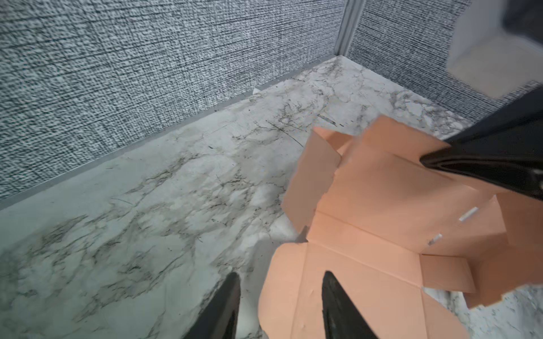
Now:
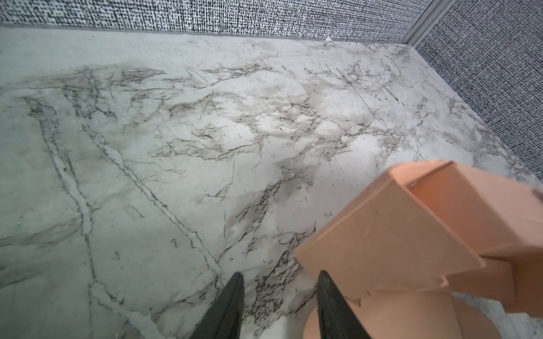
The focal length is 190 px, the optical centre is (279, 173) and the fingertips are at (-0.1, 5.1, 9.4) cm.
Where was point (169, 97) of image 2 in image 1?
[92, 241]
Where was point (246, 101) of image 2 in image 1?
[173, 206]
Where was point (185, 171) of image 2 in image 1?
[114, 322]
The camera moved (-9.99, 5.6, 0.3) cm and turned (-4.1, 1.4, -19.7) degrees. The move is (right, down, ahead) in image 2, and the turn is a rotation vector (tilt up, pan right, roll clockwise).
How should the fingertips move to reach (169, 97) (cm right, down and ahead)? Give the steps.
Match in image 1: (92, 241)
Lens distortion: small
Corrected for the turn = (92, 241) rotated by (4.1, -1.4, 19.7) degrees = (75, 160)
Disparity in x = 75 − 169 = -94 px
Pixels from centre = 75 − 279 = -204 px
Depth = (focal length × move right − pixels from centre × move ahead) / disparity = (190 × (-9.99) − (-204) × 0.3) / (-94) = (-1898.1 − (-61.2)) / (-94) = -1836.9 / (-94) = 19.5 cm
Right of the camera ≈ -11.3 cm
Down from the camera ≈ -7.5 cm
Offset = (right, down, depth) − fingertips = (-11.3, -7.5, 19.5) − (-0.1, 5.1, 9.4) = (-11.2, -12.6, 10.1) cm
Between the fingers? no
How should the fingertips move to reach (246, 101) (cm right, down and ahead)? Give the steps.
Match in image 1: (173, 206)
Lens distortion: small
Corrected for the turn = (173, 206) rotated by (4.1, -1.4, 19.7) degrees = (165, 154)
Disparity in x = 165 − 246 = -81 px
Pixels from centre = 165 − 279 = -114 px
Depth = (focal length × move right − pixels from centre × move ahead) / disparity = (190 × (-9.99) − (-114) × 0.3) / (-81) = (-1898.1 − (-34.2)) / (-81) = -1863.9 / (-81) = 23.0 cm
Right of the camera ≈ -4.1 cm
Down from the camera ≈ -8.3 cm
Offset = (right, down, depth) − fingertips = (-4.1, -8.3, 23.0) − (-0.1, 5.1, 9.4) = (-4.0, -13.4, 13.6) cm
Between the fingers? no
